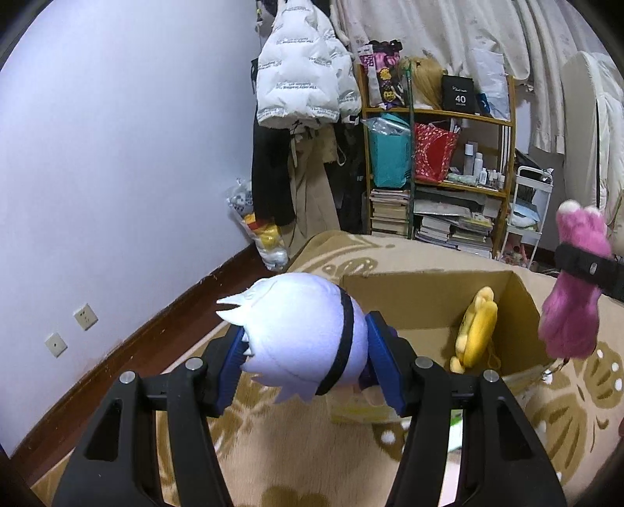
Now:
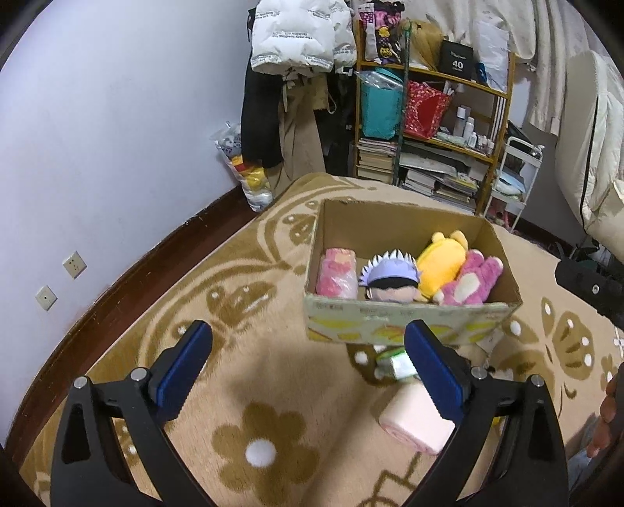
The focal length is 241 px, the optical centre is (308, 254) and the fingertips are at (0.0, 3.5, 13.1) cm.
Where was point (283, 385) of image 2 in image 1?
[305, 467]
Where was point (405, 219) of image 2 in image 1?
[430, 287]
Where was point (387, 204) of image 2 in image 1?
[411, 274]
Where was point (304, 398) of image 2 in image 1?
[328, 479]
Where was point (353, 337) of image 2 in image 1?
[380, 417]
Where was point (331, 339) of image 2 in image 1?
[356, 421]
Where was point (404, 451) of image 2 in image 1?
out of view
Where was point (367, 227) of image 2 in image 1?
[392, 299]
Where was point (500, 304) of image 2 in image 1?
[537, 366]
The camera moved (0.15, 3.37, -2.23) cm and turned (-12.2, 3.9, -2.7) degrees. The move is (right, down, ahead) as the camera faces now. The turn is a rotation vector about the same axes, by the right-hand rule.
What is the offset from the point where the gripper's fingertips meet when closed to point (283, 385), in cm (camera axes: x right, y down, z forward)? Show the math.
In image 1: (305, 467)
Lens distortion: too large to triangulate
Estimated depth ≈ 24.3 cm
Right of the camera ≈ -2.8 cm
Down from the camera ≈ 14.8 cm
From the fingertips = (right, down, depth) - fingertips = (-2.8, 14.8, 24.3) - (0.0, 3.5, 13.1) = (-2.8, 11.3, 11.2) cm
Would the fingertips close on that exact spot? no
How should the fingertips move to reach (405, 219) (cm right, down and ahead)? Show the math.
In image 1: (430, 287)
Lens distortion: too large to triangulate
Estimated depth ≈ 29.6 cm
Right of the camera ≈ 12.7 cm
Down from the camera ≈ -4.6 cm
From the fingertips = (right, down, depth) - fingertips = (12.7, -4.6, 29.6) - (0.0, 3.5, 13.1) = (12.7, -8.1, 16.5) cm
Would the fingertips close on that exact spot? no
